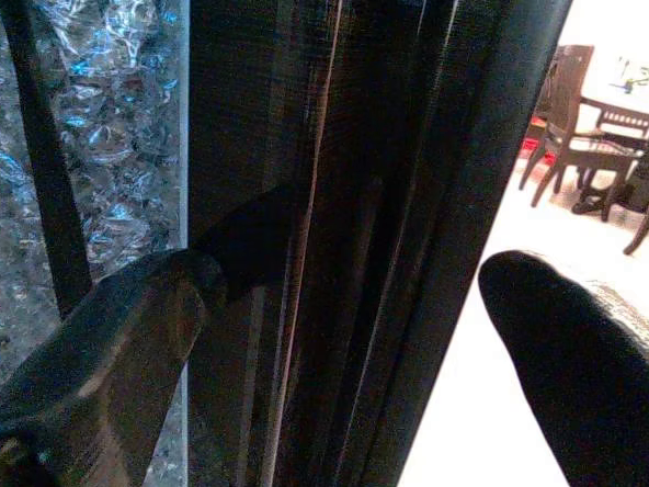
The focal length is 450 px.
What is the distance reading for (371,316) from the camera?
123 mm

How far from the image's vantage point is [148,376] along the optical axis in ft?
0.22

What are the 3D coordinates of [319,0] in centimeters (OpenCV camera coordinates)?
(-0.1, -4.1, 7.3)

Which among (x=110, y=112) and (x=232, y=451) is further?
(x=232, y=451)

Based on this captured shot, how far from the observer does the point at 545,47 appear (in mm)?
86

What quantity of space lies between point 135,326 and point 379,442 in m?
0.11

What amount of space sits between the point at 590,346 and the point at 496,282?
0.094 feet

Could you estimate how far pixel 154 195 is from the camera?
100 millimetres

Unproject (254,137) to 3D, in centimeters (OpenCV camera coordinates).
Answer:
(-1.3, -2.0, 8.3)

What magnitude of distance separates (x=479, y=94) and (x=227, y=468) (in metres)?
0.13

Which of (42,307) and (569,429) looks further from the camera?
(42,307)

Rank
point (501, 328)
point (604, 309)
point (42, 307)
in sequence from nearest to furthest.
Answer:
point (604, 309)
point (501, 328)
point (42, 307)

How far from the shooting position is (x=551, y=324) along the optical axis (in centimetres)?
7.9

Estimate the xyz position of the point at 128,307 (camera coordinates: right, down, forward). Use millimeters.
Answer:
(-30, 10, 66)

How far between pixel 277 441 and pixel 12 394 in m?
0.09

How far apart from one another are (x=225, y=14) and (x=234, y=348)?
0.08 metres

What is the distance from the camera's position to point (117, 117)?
90 mm

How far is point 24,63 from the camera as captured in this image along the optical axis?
8.3 centimetres

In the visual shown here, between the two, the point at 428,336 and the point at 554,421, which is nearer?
the point at 554,421

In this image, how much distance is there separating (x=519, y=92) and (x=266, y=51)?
0.169ft

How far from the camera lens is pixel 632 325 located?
0.07 metres

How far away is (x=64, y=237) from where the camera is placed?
4.06 inches

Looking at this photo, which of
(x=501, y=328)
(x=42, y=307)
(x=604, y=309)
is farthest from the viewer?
(x=42, y=307)
